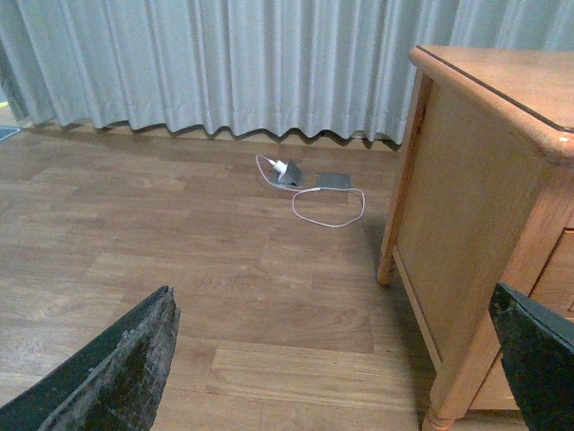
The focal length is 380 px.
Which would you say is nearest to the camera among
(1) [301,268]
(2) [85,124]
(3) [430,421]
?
(3) [430,421]

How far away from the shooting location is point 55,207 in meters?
1.221

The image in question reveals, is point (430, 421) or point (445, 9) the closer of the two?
point (430, 421)

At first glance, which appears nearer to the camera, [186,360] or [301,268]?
[186,360]

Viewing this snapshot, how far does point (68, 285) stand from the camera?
91.7 cm

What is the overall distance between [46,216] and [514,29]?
1.726 meters

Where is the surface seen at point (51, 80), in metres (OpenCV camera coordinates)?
(-1.007, -0.578, 1.641)

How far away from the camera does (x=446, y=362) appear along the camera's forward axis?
1.703 ft

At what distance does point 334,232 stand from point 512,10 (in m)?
1.039

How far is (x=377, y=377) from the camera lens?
709mm

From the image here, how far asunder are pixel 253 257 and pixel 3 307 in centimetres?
58.5

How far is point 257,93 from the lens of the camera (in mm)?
1633

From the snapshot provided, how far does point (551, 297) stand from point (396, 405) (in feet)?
1.222

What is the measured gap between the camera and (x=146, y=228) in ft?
3.716

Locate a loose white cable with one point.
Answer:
(312,192)

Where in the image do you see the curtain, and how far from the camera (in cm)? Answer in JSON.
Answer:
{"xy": [227, 58], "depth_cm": 155.5}

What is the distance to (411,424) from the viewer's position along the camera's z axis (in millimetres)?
627

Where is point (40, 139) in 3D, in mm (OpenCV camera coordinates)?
(-1109, -341, 1717)

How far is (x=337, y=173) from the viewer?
4.925 feet
